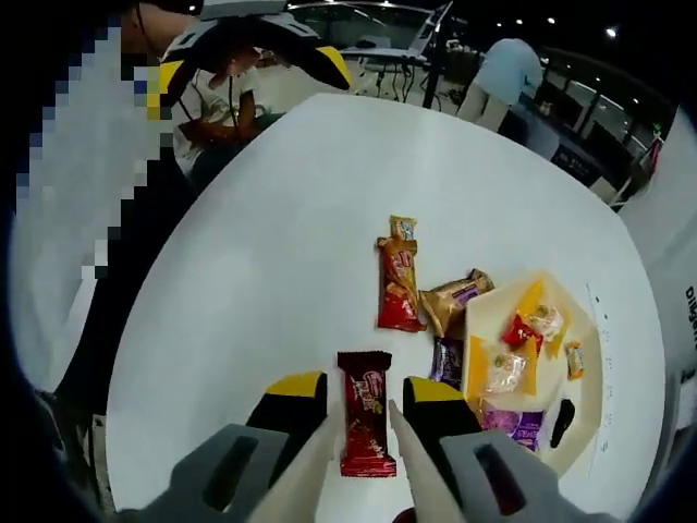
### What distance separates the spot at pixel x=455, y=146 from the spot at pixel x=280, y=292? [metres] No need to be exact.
It's about 0.39 metres.

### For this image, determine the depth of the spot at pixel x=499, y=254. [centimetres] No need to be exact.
It's 23 centimetres away.

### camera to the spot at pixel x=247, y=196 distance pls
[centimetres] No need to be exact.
Roughly 24 centimetres.

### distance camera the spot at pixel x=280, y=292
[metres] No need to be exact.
0.18 metres.

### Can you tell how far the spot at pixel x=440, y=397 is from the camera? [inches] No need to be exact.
I'd estimate 3 inches.

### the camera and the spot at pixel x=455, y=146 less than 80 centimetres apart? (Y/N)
Y.

